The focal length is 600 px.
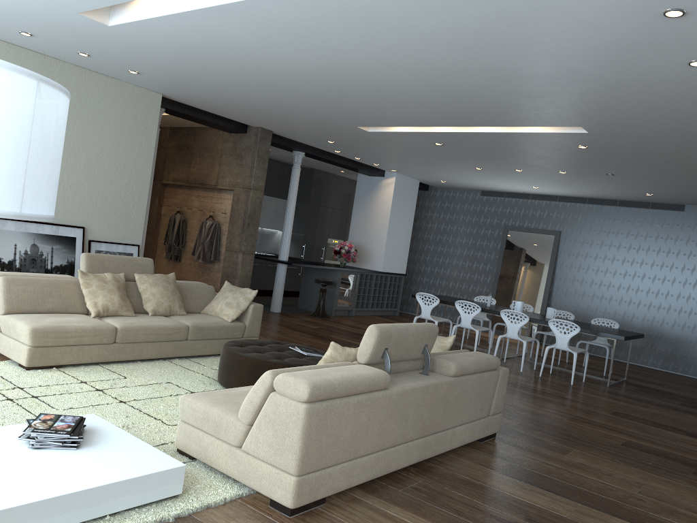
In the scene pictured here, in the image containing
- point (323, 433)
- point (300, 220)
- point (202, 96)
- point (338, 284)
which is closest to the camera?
point (323, 433)

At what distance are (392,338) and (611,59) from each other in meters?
2.55

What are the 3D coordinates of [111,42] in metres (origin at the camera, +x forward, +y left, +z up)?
(5.83, 2.28, 2.11)

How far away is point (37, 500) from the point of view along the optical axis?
2487mm

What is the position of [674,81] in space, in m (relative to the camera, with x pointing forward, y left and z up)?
(4.56, -2.47, 1.36)

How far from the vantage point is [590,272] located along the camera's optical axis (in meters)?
11.7

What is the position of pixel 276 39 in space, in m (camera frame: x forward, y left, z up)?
(5.00, 0.60, 1.83)

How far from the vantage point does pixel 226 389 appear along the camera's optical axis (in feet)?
12.6

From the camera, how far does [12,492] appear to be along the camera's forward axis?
252 centimetres

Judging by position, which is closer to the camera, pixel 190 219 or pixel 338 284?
pixel 190 219

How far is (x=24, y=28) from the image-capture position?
579cm

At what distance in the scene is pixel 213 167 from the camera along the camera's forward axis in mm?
9981

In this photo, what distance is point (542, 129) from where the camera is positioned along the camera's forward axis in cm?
689

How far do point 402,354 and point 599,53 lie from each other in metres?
2.51

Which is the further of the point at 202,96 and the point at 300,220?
the point at 300,220

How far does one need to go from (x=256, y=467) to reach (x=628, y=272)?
9.94 meters

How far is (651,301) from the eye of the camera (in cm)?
1102

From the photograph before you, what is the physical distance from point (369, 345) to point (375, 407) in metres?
0.41

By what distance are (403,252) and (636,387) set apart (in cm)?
567

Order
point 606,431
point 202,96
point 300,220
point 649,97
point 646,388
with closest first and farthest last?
point 649,97, point 606,431, point 202,96, point 646,388, point 300,220

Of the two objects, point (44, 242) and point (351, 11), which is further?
point (44, 242)

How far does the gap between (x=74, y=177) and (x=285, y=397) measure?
529 cm

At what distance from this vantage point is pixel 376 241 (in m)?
12.6
